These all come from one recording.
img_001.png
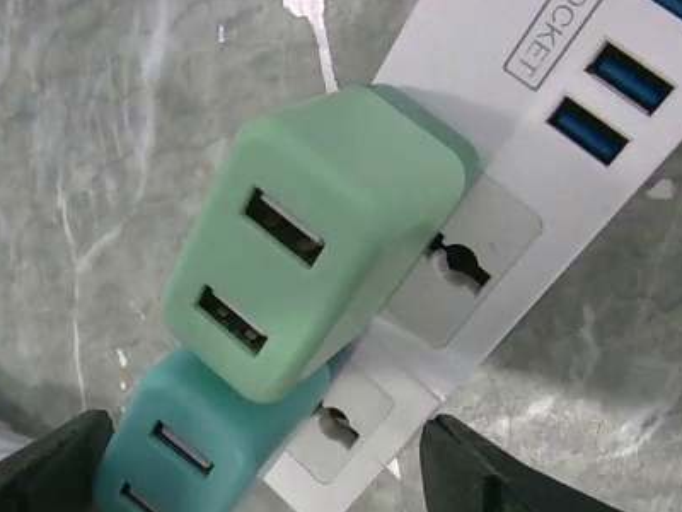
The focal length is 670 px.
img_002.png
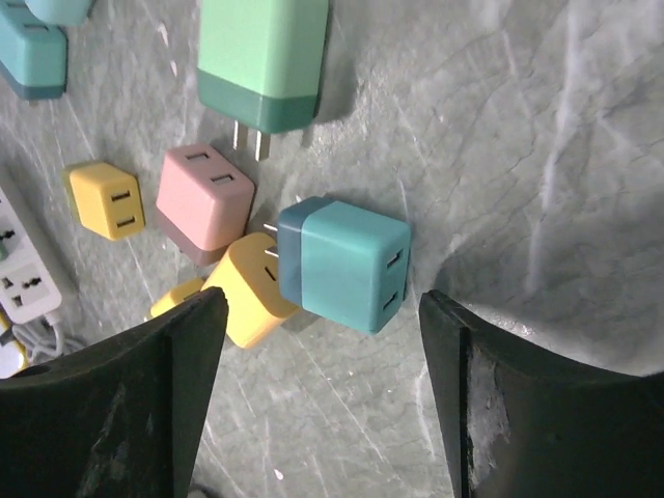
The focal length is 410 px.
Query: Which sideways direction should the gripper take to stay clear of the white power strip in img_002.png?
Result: Right.
